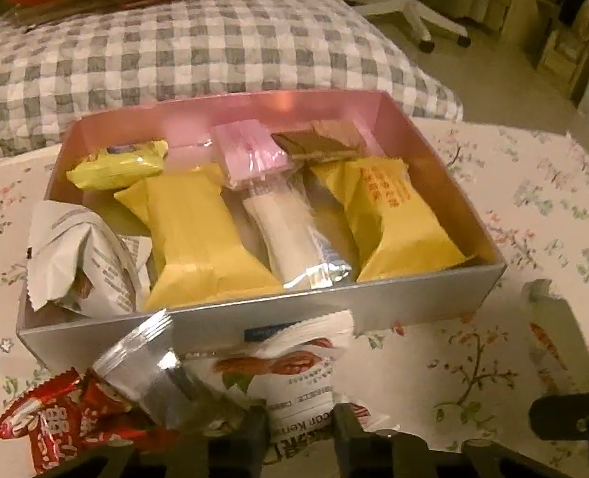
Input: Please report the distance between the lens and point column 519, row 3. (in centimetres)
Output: 170.1 centimetres
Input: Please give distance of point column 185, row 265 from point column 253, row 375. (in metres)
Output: 0.075 metres
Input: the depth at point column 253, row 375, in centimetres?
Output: 14.6 centimetres
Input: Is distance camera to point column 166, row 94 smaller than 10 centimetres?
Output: No
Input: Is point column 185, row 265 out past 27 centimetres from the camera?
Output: No
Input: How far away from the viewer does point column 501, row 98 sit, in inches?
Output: 52.3 inches
